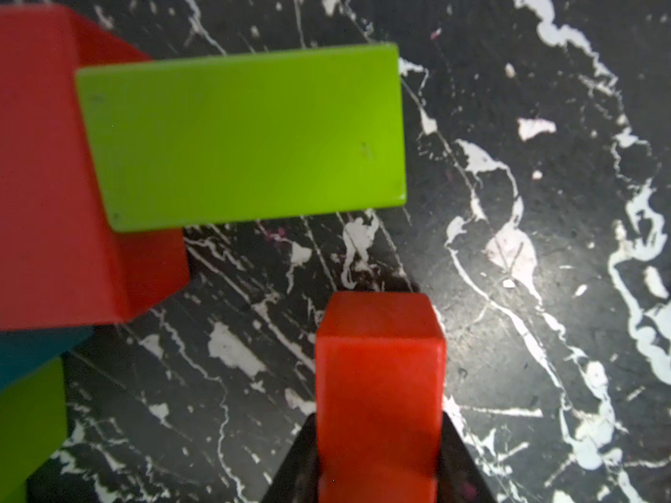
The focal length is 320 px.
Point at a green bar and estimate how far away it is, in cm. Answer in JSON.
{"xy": [245, 136], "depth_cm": 6.3}
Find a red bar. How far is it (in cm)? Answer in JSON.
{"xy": [27, 176], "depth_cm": 5.9}
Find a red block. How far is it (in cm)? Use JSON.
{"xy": [378, 356], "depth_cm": 6.9}
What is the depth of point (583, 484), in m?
0.12
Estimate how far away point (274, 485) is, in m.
0.07
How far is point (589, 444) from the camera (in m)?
0.11
